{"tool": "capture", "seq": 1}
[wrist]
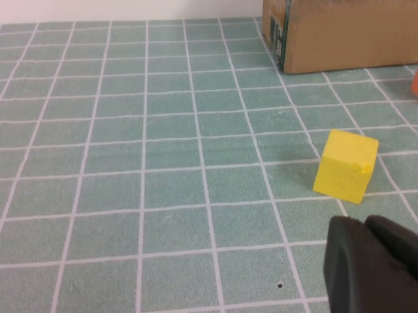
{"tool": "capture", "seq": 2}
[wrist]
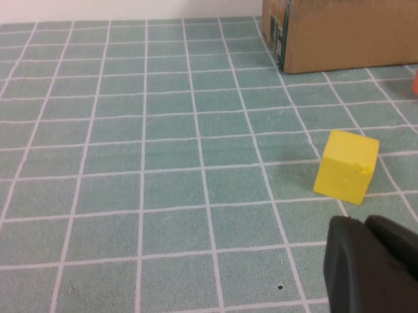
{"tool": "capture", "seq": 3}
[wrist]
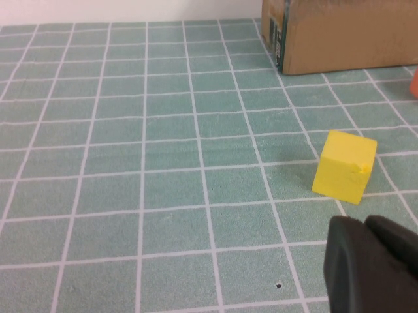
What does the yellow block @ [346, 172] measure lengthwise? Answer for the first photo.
4.9 centimeters

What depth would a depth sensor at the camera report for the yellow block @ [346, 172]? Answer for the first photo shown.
27.8 centimeters

